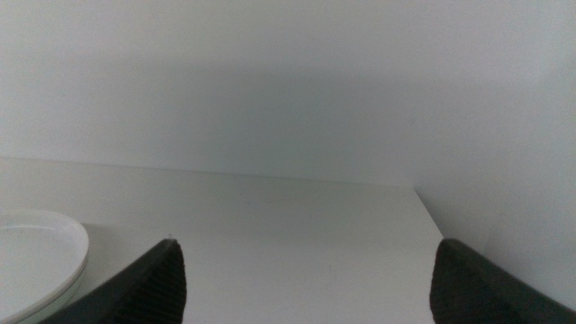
The Euclidean distance from the gripper fingertips to the white bowl @ (42, 237) is 43 cm.
